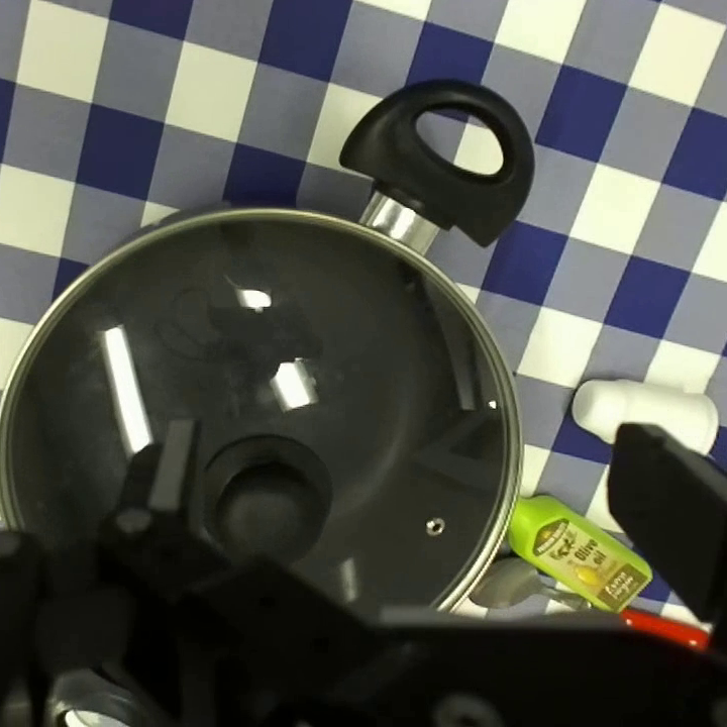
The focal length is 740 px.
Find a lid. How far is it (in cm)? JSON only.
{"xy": [266, 324], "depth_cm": 40.2}
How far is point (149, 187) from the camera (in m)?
0.413
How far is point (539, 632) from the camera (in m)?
0.095
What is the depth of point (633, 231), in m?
0.437
